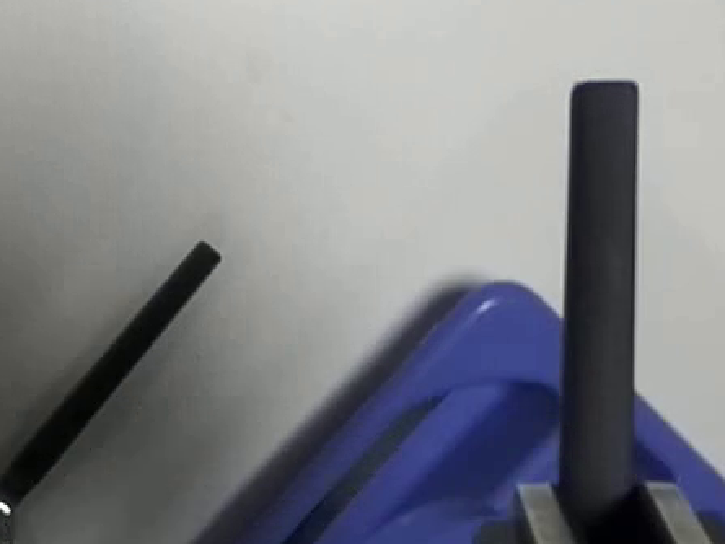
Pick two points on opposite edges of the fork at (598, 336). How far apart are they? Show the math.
Real span ≈ 6.3 cm
Edges: (598, 82), (598, 522)
Span in the image = 522 − 82 = 440 px
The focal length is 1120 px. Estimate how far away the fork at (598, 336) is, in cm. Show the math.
Distance from the camera = focal length × real span ÷ span in the image = 1120 × 6.3 ÷ 440 = 16.0 cm
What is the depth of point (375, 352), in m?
0.454
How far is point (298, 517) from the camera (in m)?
0.456
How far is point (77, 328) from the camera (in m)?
0.415
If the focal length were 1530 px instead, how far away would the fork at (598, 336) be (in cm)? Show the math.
Distance from the camera = focal length × real span ÷ span in the image = 1530 × 6.3 ÷ 440 = 21.9 cm
